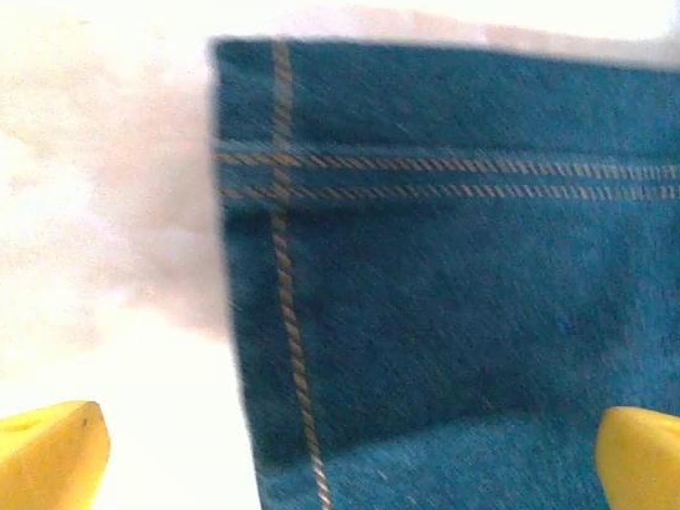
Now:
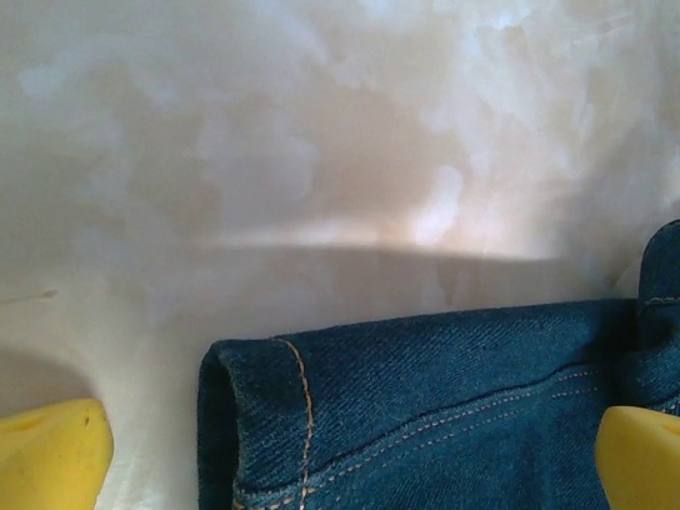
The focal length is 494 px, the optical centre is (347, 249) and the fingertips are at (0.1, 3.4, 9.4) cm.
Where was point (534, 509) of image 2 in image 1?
[626, 304]
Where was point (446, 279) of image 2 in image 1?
[498, 40]
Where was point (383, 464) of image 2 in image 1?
[393, 180]
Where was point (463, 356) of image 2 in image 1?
[490, 85]
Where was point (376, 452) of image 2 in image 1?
[378, 158]
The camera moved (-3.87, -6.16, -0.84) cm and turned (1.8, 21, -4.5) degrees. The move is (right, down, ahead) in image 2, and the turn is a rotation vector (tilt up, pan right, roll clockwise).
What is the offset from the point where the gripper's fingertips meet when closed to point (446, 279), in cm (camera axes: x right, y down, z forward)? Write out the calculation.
Same point in image 1: (498, 40)
Lens distortion: small
With the camera's turn undone = (498, 40) rotated by (-1.8, -21, 4.5) degrees = (326, 72)
Disparity in y = 72 − 279 = -207 px
Pixels from centre = 72 − 249 = -177 px
Depth = (focal length × move down − pixels from centre × move ahead) ÷ disparity = (494 × (-6.16) − (-177) × (-0.84)) ÷ (-207) = (-3043.04 − 148.68) ÷ (-207) = -3191.72 ÷ (-207) = 15.4 cm
Right of the camera = (x − centre x) × depth ÷ focal length = (446 − 347) × 15.4 ÷ 494 = 3.1 cm
Down from the camera = (y − centre y) × depth ÷ focal length = (279 − 249) × 15.4 ÷ 494 = 0.9 cm
From the fingertips = (right, down, depth) − fingertips = (3.1, 0.9, 15.4) − (0.1, 3.4, 9.4) = (3.0, -2.5, 6.0) cm
Is that point where the fingertips would close? no
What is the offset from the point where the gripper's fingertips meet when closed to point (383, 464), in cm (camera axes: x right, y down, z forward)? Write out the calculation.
Same point in image 1: (393, 180)
Lens distortion: small
With the camera's turn undone = (393, 180) rotated by (-1.8, -21, 4.5) degrees = (214, 191)
Disparity in y = 191 − 464 = -273 px
Pixels from centre = 191 − 249 = -58 px
Depth = (focal length × move down − pixels from centre × move ahead) ÷ disparity = (494 × (-6.16) − (-58) × (-0.84)) ÷ (-273) = (-3043.04 − 48.72) ÷ (-273) = -3091.76 ÷ (-273) = 11.3 cm
Right of the camera = (x − centre x) × depth ÷ focal length = (383 − 347) × 11.3 ÷ 494 = 0.8 cm
Down from the camera = (y − centre y) × depth ÷ focal length = (464 − 249) × 11.3 ÷ 494 = 4.9 cm
From the fingertips = (right, down, depth) − fingertips = (0.8, 4.9, 11.3) − (0.1, 3.4, 9.4) = (0.7, 1.5, 1.9) cm
Is that point where the fingertips would close? no
